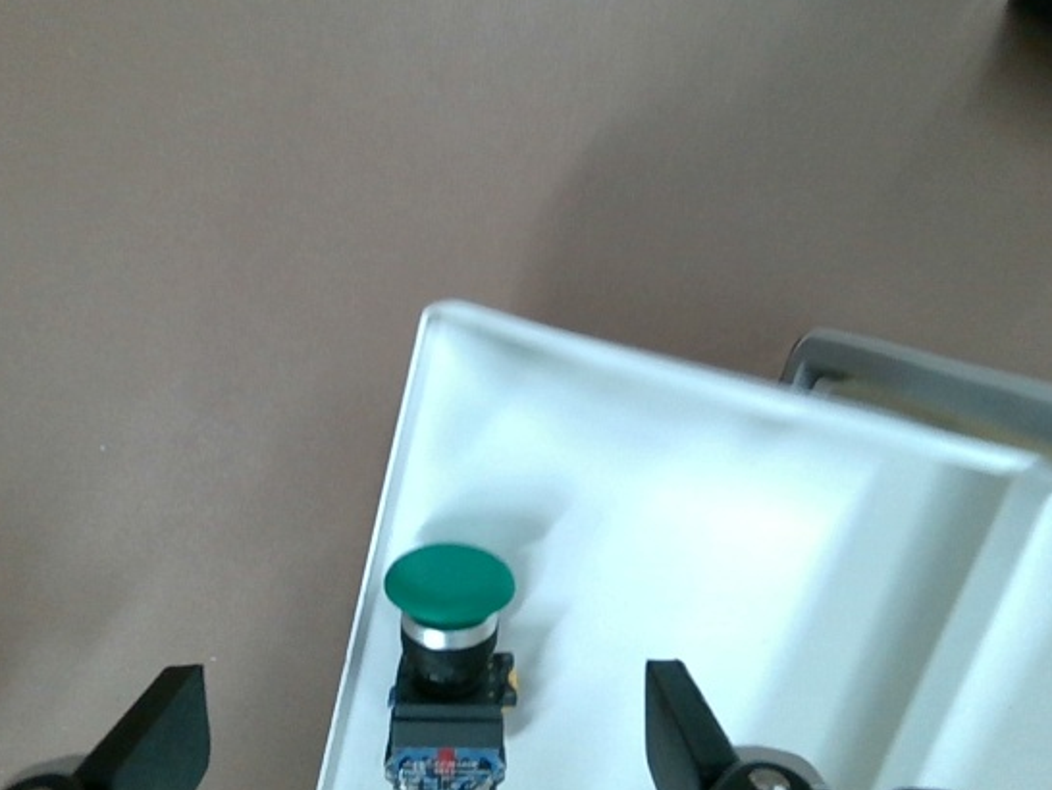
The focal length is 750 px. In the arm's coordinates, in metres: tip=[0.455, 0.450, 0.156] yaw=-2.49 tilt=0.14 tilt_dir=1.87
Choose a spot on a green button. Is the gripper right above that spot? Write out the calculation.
Green button: at (449, 663)
Going straight down, the gripper lands at: (446, 553)
Offset right in the image ≈ 0.002 m
Offset up in the image ≈ -0.030 m
Image right, in the arm's axes = (cos(yaw), sin(yaw)) = (cos(-2.49), sin(-2.49)) = (-0.795, -0.606)
Image up, in the arm's axes = (-sin(yaw), cos(yaw)) = (0.606, -0.795)
Move = offset right × image right + offset up × image up = 0.002 × (-0.795, -0.606) + (-0.030) × (0.606, -0.795) = (-0.020, 0.023) m
Goal = tip + move = (0.455, 0.450) + (-0.020, 0.023) = (0.435, 0.473) m
Distance to move = √((-0.020)² + 0.023²) = 0.030 m
Lined up (within 0.02 m)? 0.030 ≥ 0.02, so no
